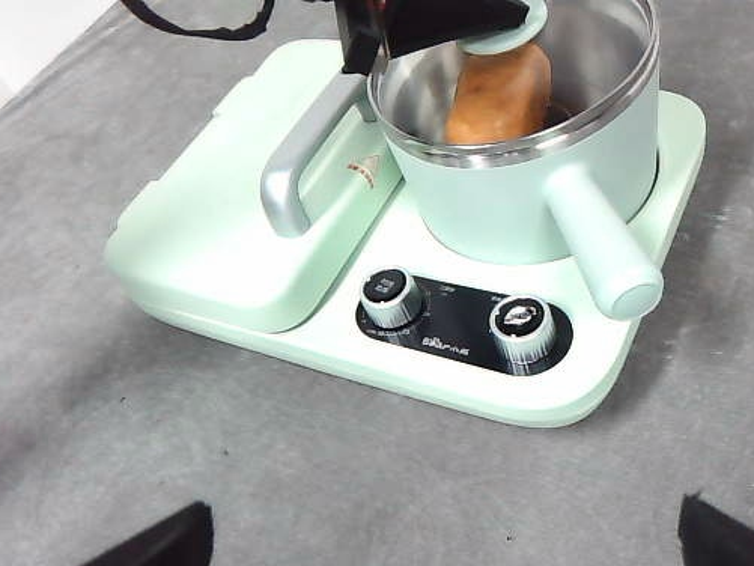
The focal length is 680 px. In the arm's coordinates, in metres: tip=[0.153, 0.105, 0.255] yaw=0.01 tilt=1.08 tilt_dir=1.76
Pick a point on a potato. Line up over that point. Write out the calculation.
Potato: pixel (497, 92)
Going straight down, the gripper lands: below the image
Offset right in the image: about 0.000 m
Offset up in the image: about 0.285 m
Image right, in the arm's axes = (cos(yaw), sin(yaw)) = (cos(0.01), sin(0.01)) = (1.000, 0.010)
Image up, in the arm's axes = (-sin(yaw), cos(yaw)) = (-0.010, 1.000)
Move = offset right * image right + offset up * image up = 0.000 * (1.000, 0.010) + 0.285 * (-0.010, 1.000) = (-0.003, 0.285) m
Goal = tip + move = (0.153, 0.105) + (-0.003, 0.285) = (0.150, 0.390) m
Length of the move = sqrt((-0.003)^2 + 0.285^2) = 0.285 m
Lined up already (within 0.02 m)? 0.285 >= 0.02, so no
